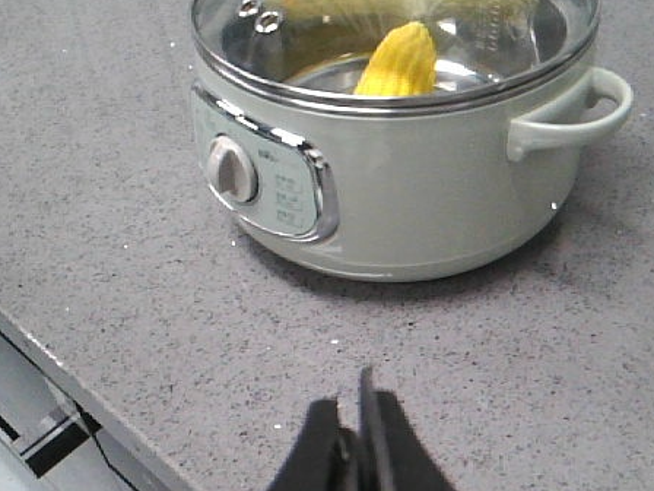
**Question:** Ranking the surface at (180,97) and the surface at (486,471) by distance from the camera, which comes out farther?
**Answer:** the surface at (180,97)

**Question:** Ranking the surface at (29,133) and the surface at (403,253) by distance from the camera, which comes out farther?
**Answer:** the surface at (29,133)

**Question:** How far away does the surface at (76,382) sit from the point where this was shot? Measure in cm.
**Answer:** 41.2 centimetres

